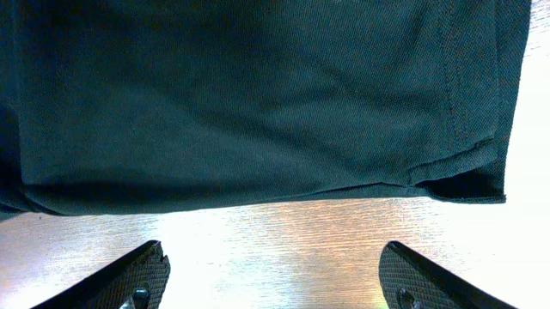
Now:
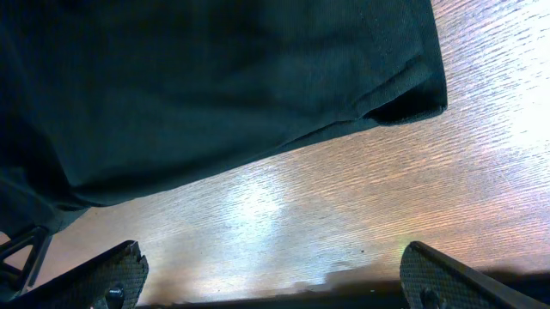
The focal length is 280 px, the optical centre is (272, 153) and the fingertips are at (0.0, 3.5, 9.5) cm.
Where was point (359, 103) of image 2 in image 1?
[414, 170]
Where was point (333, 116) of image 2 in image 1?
[380, 176]
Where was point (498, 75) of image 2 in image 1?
out of view
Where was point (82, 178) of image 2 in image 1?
[43, 177]
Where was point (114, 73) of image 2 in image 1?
[136, 66]
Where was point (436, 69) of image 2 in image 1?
[500, 156]
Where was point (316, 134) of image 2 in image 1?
[356, 189]
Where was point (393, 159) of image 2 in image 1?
[421, 228]
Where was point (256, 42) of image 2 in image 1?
[324, 81]
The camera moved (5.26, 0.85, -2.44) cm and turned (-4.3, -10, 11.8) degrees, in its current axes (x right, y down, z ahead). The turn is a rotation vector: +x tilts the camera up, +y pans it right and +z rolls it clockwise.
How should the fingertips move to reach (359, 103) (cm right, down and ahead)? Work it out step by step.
Match in image 1: (414, 170)
Lens distortion: small
With the camera's turn undone = (414, 170) rotated by (4.3, 10, -11.8) degrees = (481, 112)
Shift in x = 481 - 359 = 122 px
Pixels from centre = 481 - 272 = 209 px
Depth = (focal length × move right - pixels from centre × move ahead) / shift = (280 × 5.26 - 209 × (-2.44)) / 122 = (1472.8 - (-509.96)) / 122 = 1982.76 / 122 = 16.3 cm
Right of the camera = (x - centre x) × depth / focal length = (359 - 272) × 16.3 / 280 = 5.1 cm
Down from the camera = (y - centre y) × depth / focal length = (103 - 153) × 16.3 / 280 = -2.9 cm
Offset = (right, down, depth) - fingertips = (5.1, -2.9, 16.3) - (0.0, 3.5, 9.5) = (5.1, -6.4, 6.8) cm
Between the fingers? no
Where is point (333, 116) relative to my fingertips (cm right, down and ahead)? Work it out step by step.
Match in image 1: (380, 176)
Lens distortion: small
With the camera's turn undone = (380, 176) rotated by (4.3, 10, -11.8) degrees = (441, 126)
Shift in x = 441 - 333 = 108 px
Pixels from centre = 441 - 272 = 169 px
Depth = (focal length × move right - pixels from centre × move ahead) / shift = (280 × 5.26 - 169 × (-2.44)) / 108 = (1472.8 - (-412.36)) / 108 = 1885.16 / 108 = 17.5 cm
Right of the camera = (x - centre x) × depth / focal length = (333 - 272) × 17.5 / 280 = 3.8 cm
Down from the camera = (y - centre y) × depth / focal length = (116 - 153) × 17.5 / 280 = -2.3 cm
Offset = (right, down, depth) - fingertips = (3.8, -2.3, 17.5) - (0.0, 3.5, 9.5) = (3.8, -5.8, 8.0) cm
Between the fingers? no
